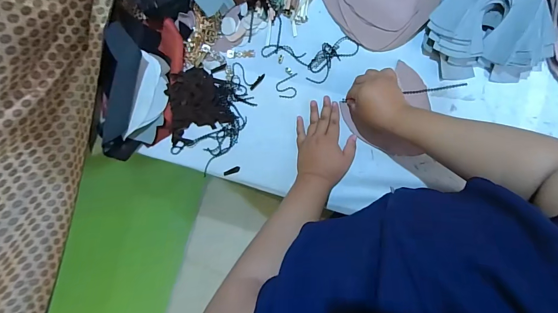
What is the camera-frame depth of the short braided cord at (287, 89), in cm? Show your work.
Edges: (291, 72), (291, 98)
Physical size across the view ≈ 5.4 cm
Size in pixels = 98 - 72 = 26 px
Focal length ≈ 300 px
Depth = focal length · physical size / size in pixels = 300 · 5.4 / 26 = 62.3 cm
